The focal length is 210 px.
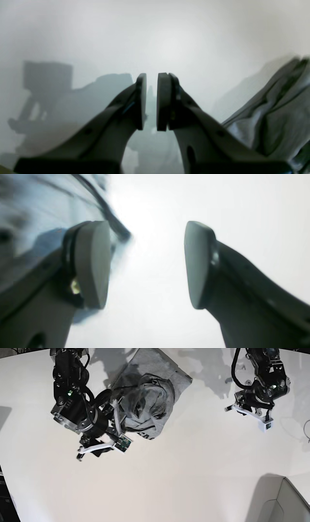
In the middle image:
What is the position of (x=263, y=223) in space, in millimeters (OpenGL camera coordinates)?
(191, 66, -355)

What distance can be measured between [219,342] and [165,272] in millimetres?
162

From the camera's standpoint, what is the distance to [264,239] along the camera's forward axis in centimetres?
36.0

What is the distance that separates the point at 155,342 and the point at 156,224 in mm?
169

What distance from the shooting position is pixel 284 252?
1.267 ft

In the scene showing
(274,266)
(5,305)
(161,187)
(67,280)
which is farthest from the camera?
(274,266)

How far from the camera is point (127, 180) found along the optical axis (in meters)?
0.252

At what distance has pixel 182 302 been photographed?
31.5 cm

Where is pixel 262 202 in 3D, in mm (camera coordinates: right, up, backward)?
(185, 101, -346)

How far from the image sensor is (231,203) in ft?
1.056

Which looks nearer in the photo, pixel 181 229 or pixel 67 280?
pixel 67 280

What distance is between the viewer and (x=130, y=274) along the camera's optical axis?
0.905ft

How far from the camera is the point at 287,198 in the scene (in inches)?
14.55

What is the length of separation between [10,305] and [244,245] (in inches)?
13.57

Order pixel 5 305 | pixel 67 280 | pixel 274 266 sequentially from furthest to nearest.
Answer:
1. pixel 274 266
2. pixel 67 280
3. pixel 5 305

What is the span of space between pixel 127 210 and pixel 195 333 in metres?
0.215

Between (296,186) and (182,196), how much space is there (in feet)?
0.818

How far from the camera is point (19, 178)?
0.180 metres

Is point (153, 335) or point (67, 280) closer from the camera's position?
point (67, 280)

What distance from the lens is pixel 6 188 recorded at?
6.96 inches

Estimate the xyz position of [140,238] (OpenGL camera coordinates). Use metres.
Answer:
(-0.020, 0.030, -0.273)

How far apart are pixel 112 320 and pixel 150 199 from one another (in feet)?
0.543

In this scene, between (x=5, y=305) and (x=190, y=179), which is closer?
(x=5, y=305)
